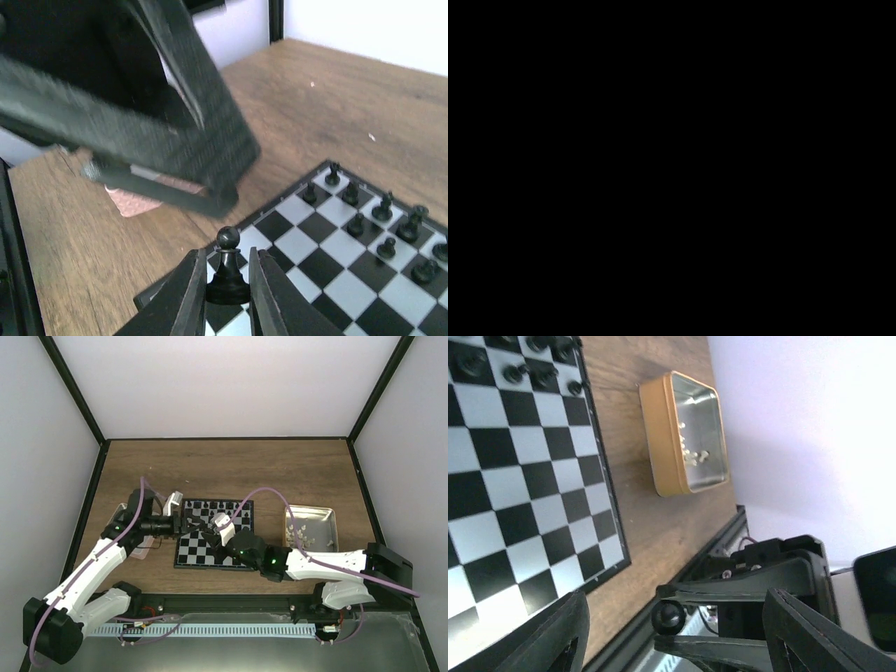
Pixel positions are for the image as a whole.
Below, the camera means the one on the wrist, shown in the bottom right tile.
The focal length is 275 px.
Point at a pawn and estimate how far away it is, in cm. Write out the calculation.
Location: (671, 616)
Edge pixels: (651, 617), (685, 617)
Size in the image = 685 - 651 = 34 px
Real size ≈ 1.5 cm
Depth = focal length * real size / size in the image = 275 * 1.5 / 34 = 12.1 cm
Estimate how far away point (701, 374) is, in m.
0.625
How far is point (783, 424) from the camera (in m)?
0.687
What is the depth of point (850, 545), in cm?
69.4
